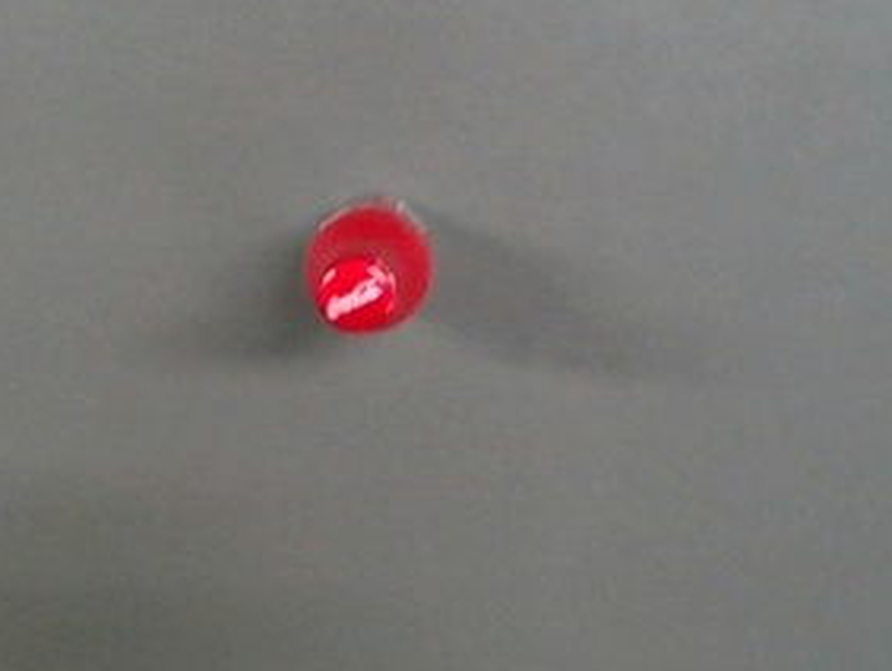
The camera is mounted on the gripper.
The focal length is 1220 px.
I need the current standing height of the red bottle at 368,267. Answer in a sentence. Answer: It's 15.4 cm tall.
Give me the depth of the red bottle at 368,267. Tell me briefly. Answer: 45.2 cm or so.
